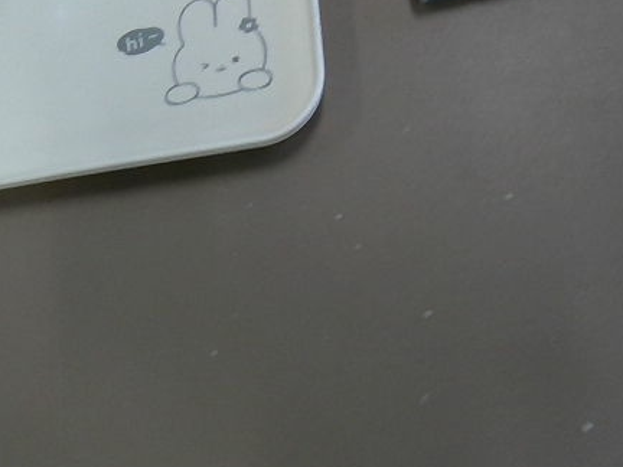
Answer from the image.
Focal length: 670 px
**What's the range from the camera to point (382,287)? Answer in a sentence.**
From the lens, point (382,287) is about 31.2 cm away.

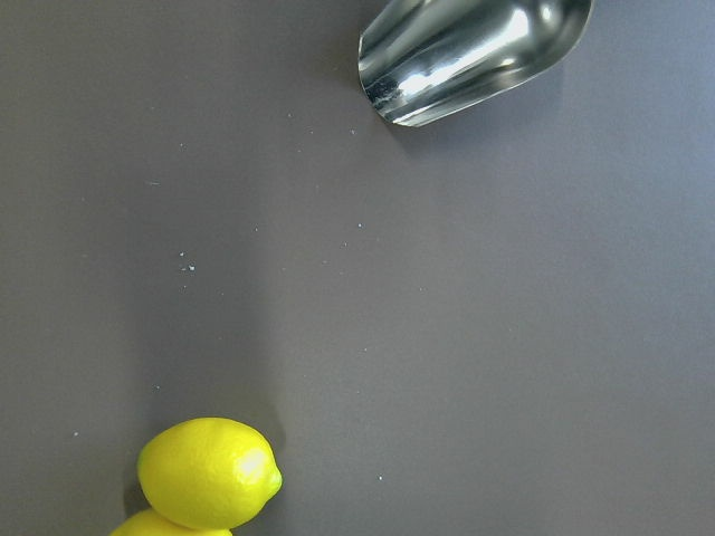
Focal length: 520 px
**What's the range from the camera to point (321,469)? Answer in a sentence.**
From the lens, point (321,469) is about 36.6 cm away.

